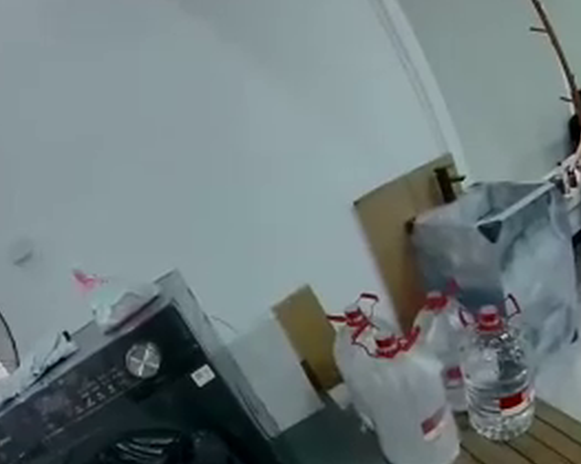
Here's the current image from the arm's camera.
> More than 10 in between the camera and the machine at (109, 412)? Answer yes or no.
Yes.
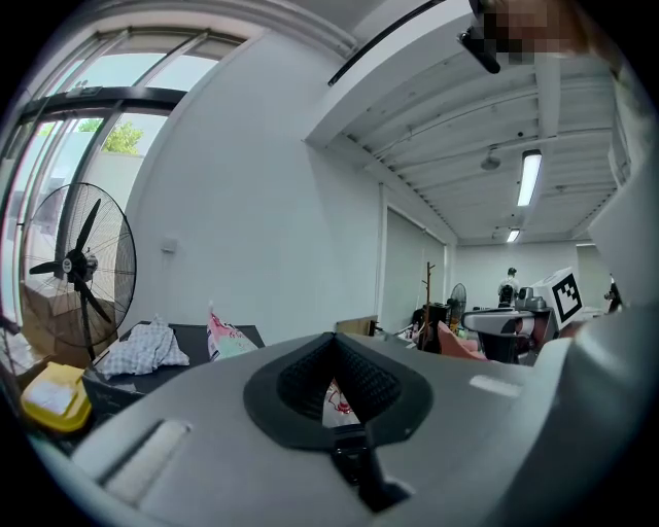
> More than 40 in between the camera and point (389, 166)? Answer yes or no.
Yes.
